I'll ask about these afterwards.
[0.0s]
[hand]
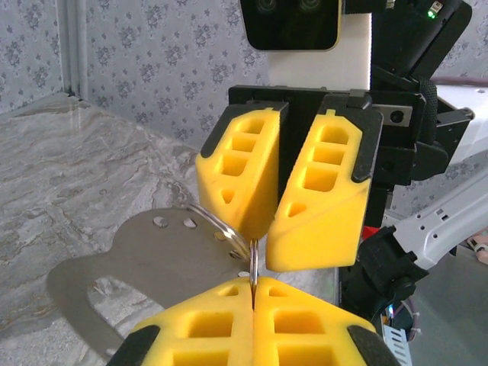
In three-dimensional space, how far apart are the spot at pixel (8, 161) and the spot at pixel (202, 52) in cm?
43.5 cm
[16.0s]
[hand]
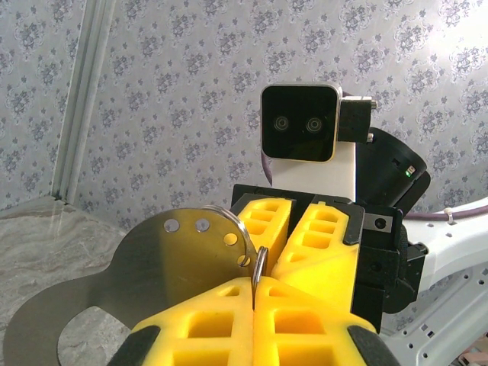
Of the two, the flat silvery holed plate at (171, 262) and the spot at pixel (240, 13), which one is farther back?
The spot at pixel (240, 13)
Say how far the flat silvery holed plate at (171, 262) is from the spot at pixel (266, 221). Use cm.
4.9 cm
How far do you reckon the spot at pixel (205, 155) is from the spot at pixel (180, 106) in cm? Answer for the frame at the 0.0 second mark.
68.2 cm
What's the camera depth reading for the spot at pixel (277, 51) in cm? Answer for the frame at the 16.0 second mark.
64.3 cm
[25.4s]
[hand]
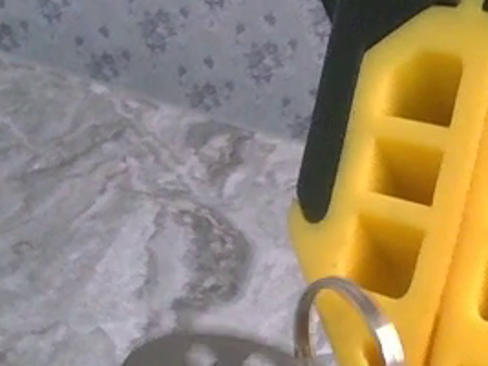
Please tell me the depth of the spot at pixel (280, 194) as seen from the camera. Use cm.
62.8 cm
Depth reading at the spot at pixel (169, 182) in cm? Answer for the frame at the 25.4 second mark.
62.4 cm
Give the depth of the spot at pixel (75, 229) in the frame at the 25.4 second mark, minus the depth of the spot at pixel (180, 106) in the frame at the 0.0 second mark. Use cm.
-19.3 cm
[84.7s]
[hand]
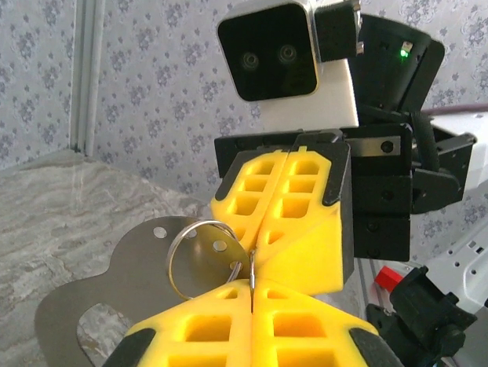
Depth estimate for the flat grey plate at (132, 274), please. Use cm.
10.2 cm
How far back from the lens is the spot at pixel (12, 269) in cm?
41.2 cm
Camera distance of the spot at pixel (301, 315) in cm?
7.1 cm
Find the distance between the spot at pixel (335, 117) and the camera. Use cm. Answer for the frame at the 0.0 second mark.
11.9 cm
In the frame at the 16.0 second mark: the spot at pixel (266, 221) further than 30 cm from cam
No
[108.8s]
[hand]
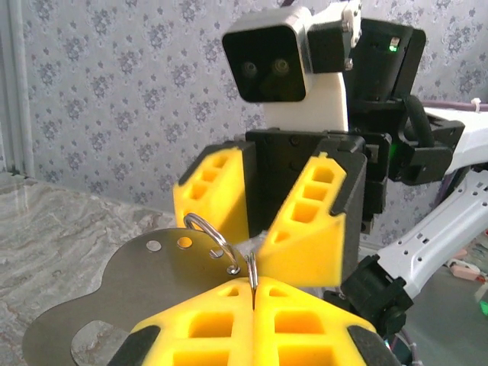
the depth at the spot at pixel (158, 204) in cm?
76.7 cm
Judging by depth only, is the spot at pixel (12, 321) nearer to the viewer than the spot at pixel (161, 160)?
Yes
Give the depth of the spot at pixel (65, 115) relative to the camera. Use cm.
69.0 cm
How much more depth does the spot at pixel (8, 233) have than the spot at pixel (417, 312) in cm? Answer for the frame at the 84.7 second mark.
7.9 cm
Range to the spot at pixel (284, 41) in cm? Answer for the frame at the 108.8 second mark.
14.2 cm
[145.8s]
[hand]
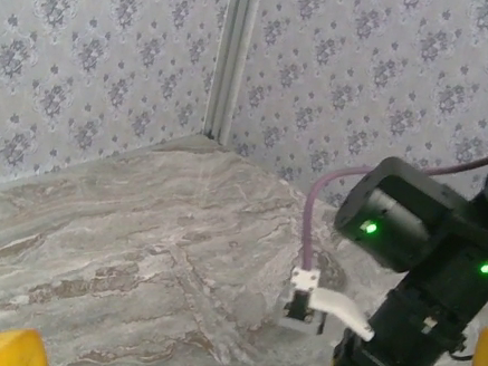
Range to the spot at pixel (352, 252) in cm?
64.9 cm
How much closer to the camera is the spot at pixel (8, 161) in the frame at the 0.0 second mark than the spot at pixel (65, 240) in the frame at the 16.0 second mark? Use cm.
10.1 cm
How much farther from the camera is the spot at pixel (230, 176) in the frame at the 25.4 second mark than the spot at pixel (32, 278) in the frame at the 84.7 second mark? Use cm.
23.4 cm
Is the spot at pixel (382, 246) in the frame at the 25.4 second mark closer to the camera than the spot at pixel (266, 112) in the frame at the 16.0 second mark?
Yes
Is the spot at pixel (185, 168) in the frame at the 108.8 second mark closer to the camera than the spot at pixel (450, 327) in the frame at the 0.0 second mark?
No
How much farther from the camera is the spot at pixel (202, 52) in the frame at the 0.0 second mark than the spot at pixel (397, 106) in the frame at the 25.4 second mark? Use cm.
56.7 cm
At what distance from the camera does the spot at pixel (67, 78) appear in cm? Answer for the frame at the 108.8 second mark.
65.4 cm
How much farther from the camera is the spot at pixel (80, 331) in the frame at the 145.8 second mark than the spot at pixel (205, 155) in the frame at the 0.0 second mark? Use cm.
30.5 cm
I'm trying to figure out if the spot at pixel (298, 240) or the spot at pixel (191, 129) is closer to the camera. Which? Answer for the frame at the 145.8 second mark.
The spot at pixel (298, 240)
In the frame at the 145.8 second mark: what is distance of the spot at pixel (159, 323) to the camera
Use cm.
45.2 cm
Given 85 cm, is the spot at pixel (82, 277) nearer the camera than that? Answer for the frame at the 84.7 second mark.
Yes
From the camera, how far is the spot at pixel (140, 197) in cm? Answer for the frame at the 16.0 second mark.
78.2 cm
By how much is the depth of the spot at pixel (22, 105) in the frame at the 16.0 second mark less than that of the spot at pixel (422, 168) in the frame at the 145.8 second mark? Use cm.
12.7 cm
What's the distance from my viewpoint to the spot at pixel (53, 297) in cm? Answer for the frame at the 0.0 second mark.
37.1 cm
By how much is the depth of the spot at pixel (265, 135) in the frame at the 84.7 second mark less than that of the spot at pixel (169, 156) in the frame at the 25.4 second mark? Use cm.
49.0 cm
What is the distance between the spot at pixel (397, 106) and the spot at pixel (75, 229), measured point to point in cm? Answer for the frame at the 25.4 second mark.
48.3 cm
